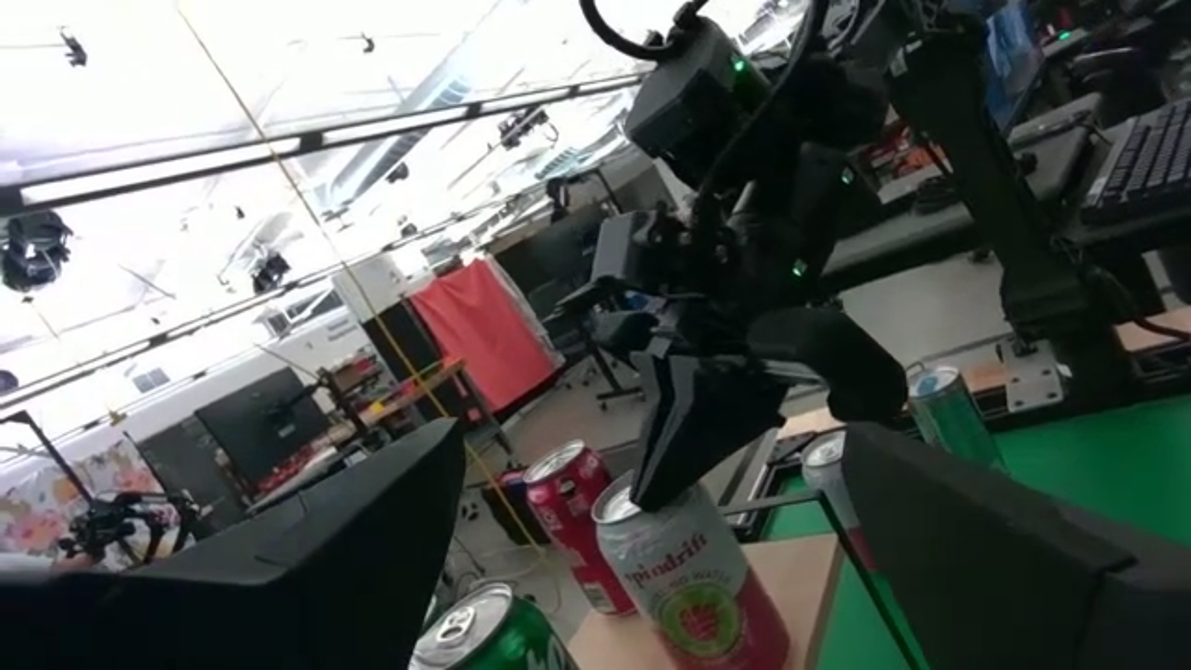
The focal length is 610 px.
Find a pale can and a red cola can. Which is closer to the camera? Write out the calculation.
Pale can: at (672, 549), depth ≈ 29.6 cm
Red cola can: at (568, 477), depth ≈ 42.4 cm
Compare the depths: 29.6 < 42.4
Closer to the camera: pale can
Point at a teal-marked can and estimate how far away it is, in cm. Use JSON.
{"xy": [944, 410], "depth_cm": 52.5}
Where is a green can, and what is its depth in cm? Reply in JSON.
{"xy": [494, 633], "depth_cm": 26.8}
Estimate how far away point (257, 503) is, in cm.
291.0
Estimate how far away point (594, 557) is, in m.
0.427
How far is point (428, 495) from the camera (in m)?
0.088
